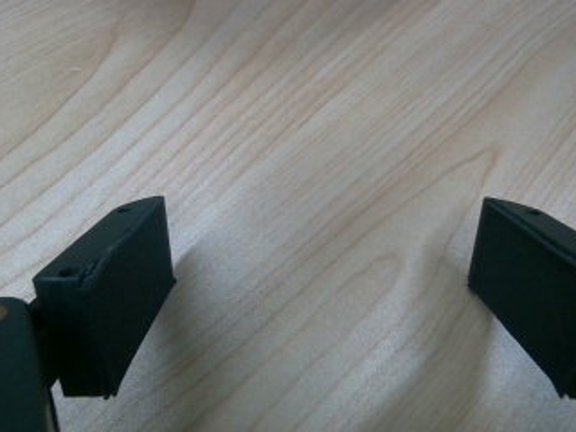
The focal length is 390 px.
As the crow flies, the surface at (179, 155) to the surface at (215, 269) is 3.9 cm.
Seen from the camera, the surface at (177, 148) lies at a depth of 12.1 cm.
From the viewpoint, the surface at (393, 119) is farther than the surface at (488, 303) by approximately 3.4 cm.
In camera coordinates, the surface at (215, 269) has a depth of 10.4 cm.
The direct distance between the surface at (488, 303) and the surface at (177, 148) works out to 9.6 cm.
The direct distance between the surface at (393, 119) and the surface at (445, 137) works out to 1.7 cm.
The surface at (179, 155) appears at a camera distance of 12.0 cm.
